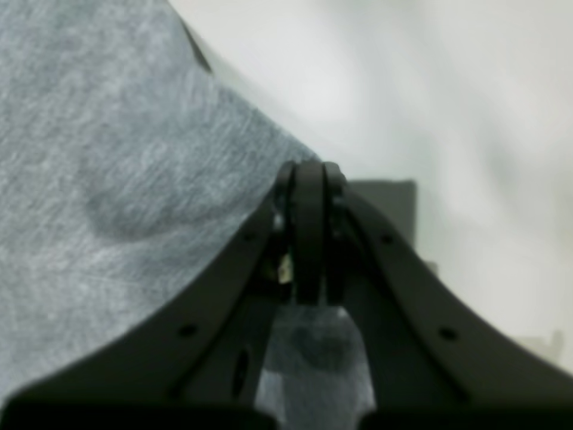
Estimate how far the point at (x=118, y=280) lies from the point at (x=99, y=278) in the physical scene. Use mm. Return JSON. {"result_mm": 9}
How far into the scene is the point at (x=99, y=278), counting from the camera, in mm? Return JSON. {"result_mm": 153}
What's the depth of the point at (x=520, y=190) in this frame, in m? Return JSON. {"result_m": 0.137}
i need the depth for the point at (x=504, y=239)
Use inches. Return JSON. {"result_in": 5.6}
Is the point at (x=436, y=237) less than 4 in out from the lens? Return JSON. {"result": false}
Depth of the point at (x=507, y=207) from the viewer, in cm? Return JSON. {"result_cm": 13.9}
